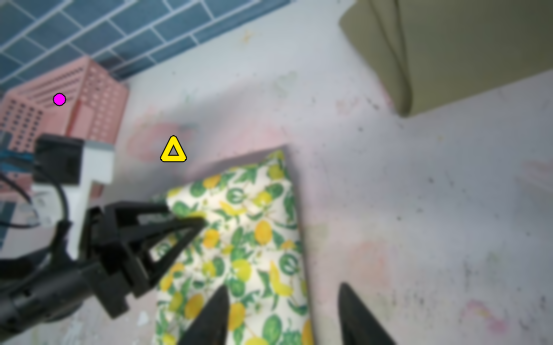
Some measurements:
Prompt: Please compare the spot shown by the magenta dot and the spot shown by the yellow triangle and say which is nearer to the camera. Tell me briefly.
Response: Should be the spot shown by the yellow triangle.

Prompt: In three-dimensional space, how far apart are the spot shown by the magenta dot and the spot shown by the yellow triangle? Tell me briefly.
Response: Just about 16.0in.

